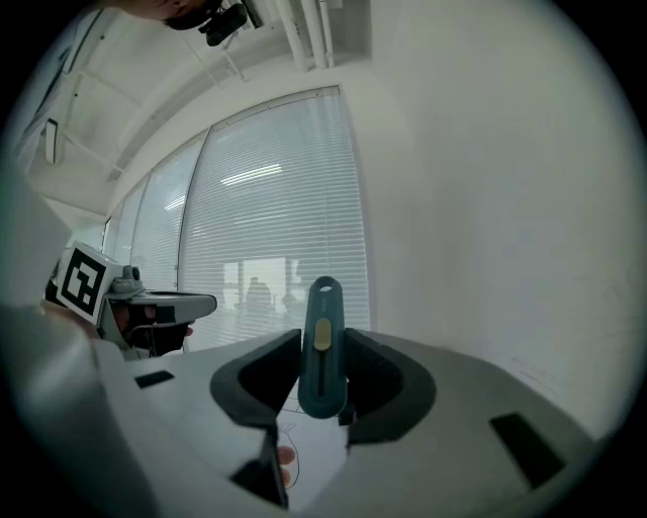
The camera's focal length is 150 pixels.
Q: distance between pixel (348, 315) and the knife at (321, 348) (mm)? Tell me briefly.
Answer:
Somewhere around 505 millimetres.
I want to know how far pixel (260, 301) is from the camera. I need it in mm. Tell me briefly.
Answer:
627 millimetres or so.
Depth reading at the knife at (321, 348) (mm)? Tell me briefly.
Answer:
It's roughly 93 millimetres from the lens.
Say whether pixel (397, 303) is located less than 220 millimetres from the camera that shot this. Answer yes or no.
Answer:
no
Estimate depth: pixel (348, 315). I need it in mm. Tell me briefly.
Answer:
562 millimetres, roughly.
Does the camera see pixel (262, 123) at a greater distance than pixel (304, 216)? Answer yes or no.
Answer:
yes
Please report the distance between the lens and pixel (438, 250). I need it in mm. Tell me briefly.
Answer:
The depth is 491 millimetres.
